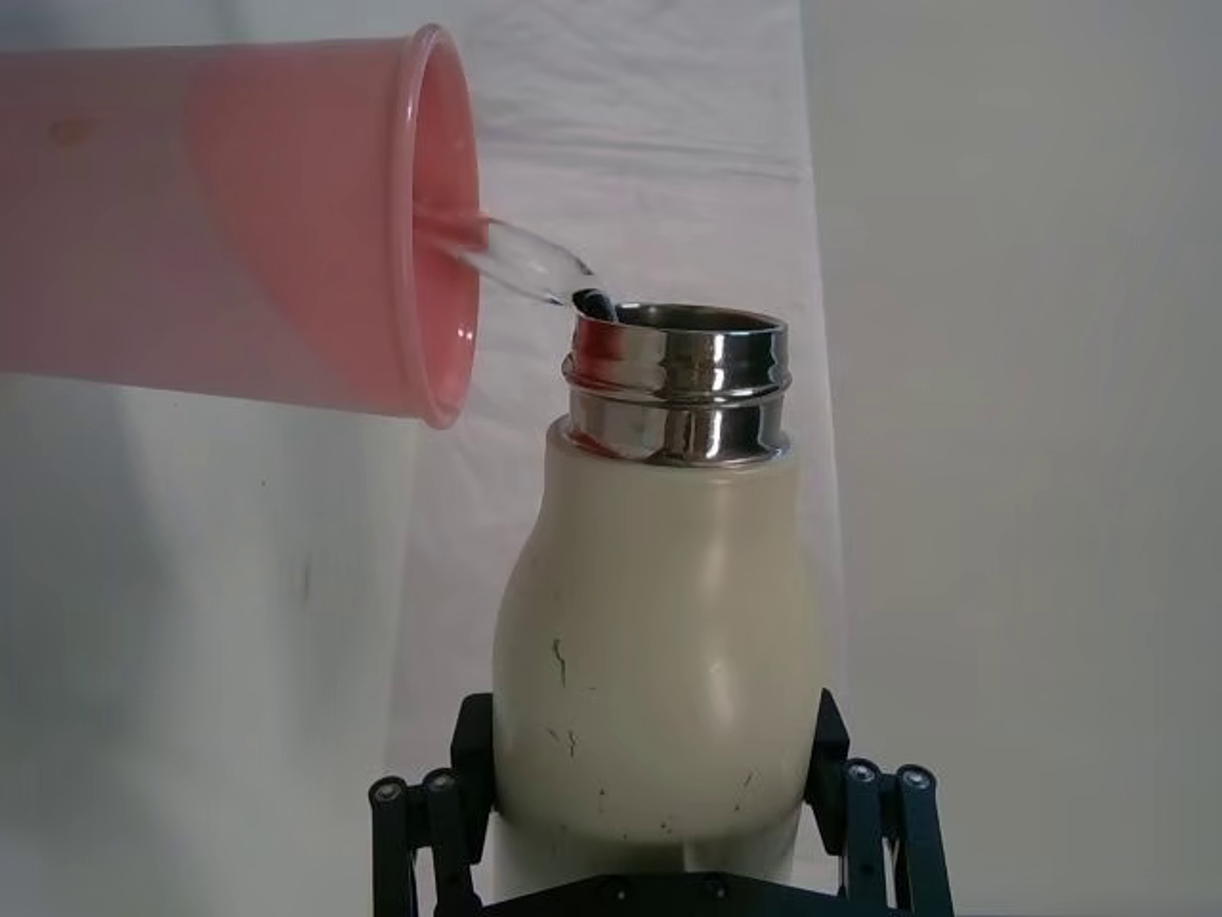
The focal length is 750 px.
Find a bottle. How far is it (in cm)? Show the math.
Location: (659, 679)
Opposite edges: (502, 602), (809, 599)
Apparent size = sqrt((809 - 502)^2 + (602 - 599)^2) = 307 px
Physical size: about 6.0 cm
Depth = focal length * physical size / apparent size = 750 * 6.0 / 307 = 14.7 cm
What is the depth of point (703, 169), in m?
0.642
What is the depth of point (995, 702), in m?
0.625
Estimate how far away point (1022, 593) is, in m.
0.651
